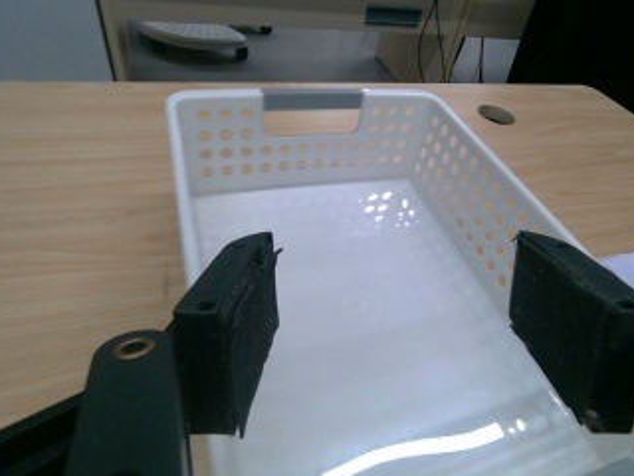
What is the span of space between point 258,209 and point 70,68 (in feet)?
3.94

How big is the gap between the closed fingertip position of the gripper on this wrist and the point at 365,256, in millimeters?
206

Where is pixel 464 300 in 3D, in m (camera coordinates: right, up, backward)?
(0.105, -0.044, -0.298)

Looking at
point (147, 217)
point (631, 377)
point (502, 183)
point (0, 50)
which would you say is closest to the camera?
point (631, 377)

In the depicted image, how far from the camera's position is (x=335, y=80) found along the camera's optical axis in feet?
5.98

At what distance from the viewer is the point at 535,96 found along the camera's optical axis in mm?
588

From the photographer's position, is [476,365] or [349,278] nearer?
[476,365]

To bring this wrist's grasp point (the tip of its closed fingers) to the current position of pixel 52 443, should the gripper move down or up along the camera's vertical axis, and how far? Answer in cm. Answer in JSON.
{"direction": "down", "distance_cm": 2.3}

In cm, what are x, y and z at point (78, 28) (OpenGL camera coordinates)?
(-63.9, 56.3, -119.4)

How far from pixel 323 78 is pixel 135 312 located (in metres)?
1.72

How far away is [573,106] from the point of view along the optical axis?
58.0 centimetres

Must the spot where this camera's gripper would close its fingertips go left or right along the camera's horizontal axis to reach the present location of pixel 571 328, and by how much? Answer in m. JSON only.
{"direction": "right", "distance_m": 0.028}

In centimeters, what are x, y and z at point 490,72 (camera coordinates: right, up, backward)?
(74.4, 71.1, -178.0)

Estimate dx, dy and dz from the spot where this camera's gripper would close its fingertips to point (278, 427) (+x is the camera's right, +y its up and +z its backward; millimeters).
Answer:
(-39, -90, -110)

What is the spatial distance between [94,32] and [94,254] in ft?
3.87

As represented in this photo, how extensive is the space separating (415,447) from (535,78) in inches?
55.89

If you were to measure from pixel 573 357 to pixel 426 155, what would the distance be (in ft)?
0.99

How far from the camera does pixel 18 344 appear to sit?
243mm

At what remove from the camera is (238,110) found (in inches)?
12.21

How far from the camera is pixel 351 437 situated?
222 mm

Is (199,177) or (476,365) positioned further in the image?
(199,177)

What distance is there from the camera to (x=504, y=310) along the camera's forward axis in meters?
0.29

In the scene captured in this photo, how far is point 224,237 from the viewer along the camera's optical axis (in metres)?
0.32

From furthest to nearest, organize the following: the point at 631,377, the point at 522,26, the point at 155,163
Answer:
the point at 522,26 > the point at 155,163 > the point at 631,377

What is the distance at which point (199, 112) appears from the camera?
0.30 m

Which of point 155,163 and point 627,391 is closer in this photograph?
point 627,391

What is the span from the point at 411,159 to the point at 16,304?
0.995 feet
